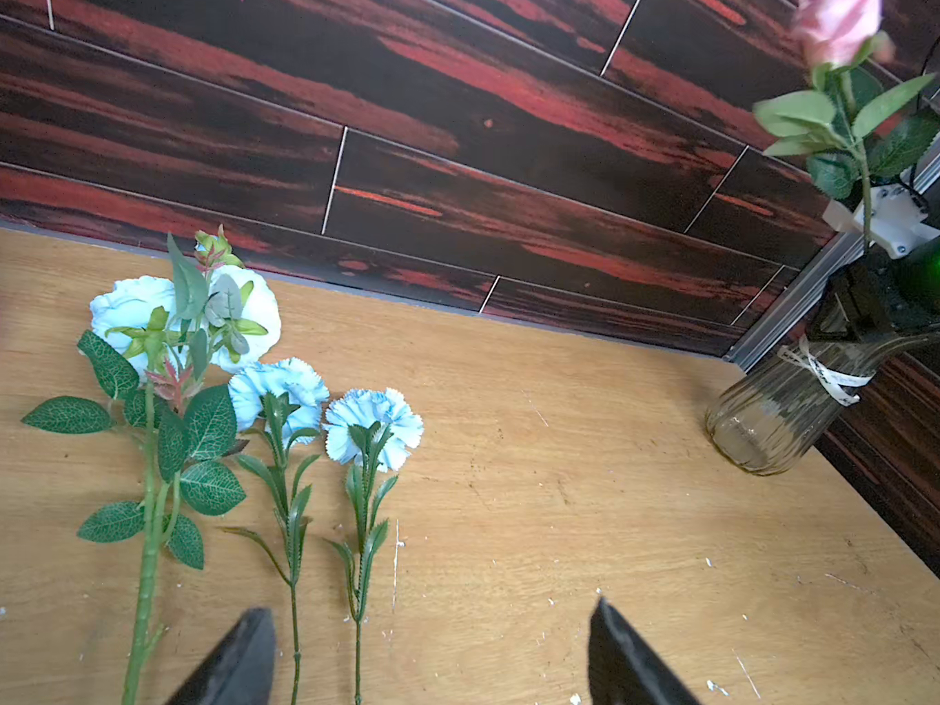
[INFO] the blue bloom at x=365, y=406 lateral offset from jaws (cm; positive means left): 3.9
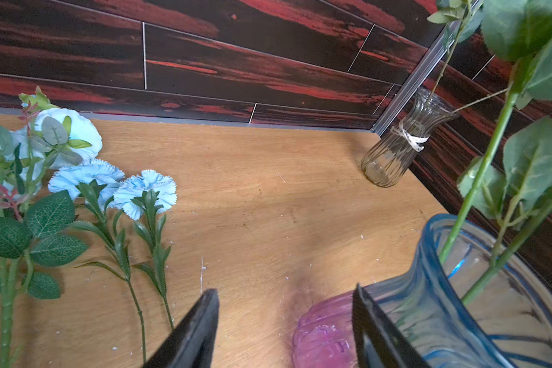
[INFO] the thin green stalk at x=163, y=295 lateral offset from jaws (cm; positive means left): 12.9
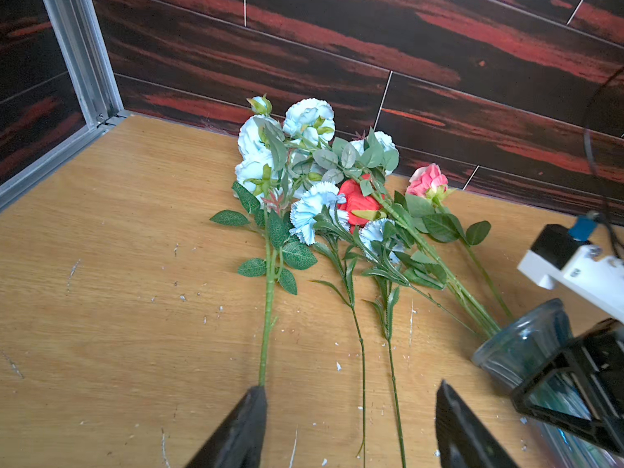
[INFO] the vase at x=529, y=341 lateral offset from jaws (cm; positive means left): -16.6
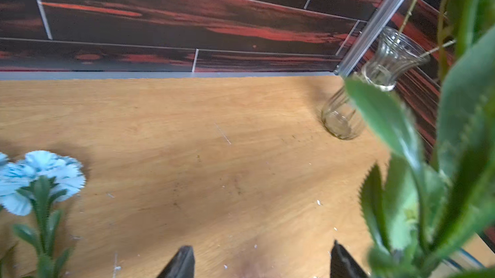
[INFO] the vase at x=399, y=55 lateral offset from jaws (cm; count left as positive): -25.6
